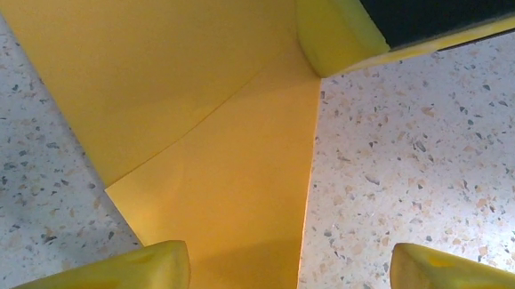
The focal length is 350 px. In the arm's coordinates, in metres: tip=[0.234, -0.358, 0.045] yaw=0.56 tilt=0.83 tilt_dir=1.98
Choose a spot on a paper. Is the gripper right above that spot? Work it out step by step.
Paper: at (153, 26)
Spot straight below the gripper: (274, 260)
Offset right in the image ≈ -0.054 m
Offset up in the image ≈ 0.091 m
Image right, in the arm's axes = (cos(yaw), sin(yaw)) = (cos(0.56), sin(0.56)) = (0.847, 0.531)
Image up, in the arm's axes = (-sin(yaw), cos(yaw)) = (-0.531, 0.847)
Move = offset right × image right + offset up × image up = -0.054 × (0.847, 0.531) + 0.091 × (-0.531, 0.847) = (-0.094, 0.048) m
New position = tip + move = (0.234, -0.358) + (-0.094, 0.048) = (0.140, -0.310) m
Distance to move = √((-0.094)² + 0.048²) = 0.106 m
Lined up (within 0.02 m)? 0.106 ≥ 0.02, so no
